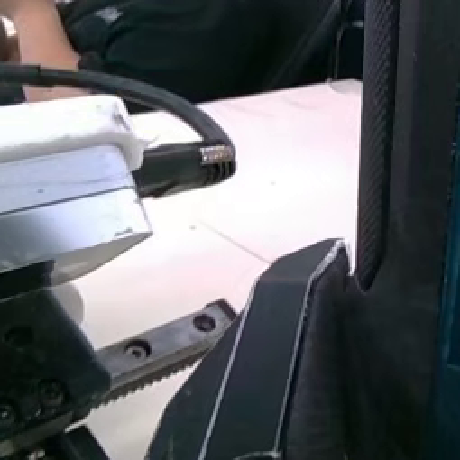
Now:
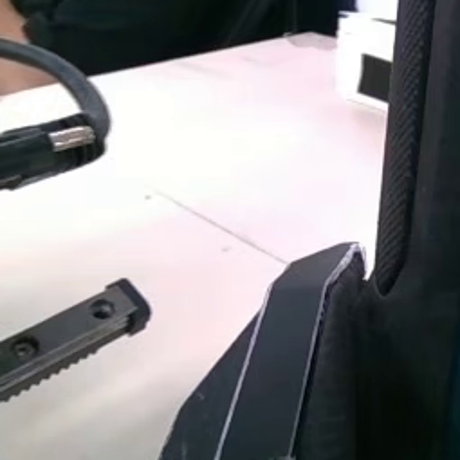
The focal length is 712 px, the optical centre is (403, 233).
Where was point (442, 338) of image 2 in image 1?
moved
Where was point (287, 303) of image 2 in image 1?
on the gripper
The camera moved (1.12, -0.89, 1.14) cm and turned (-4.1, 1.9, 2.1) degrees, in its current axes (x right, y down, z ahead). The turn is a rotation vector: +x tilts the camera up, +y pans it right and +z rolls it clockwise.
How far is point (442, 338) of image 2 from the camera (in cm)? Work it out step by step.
In image 1: it moved, so can't triangulate
Estimated depth ~ 7.3 cm
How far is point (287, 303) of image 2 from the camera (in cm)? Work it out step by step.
In image 1: it moves with the camera, so can't triangulate
Estimated depth ~ 7.4 cm
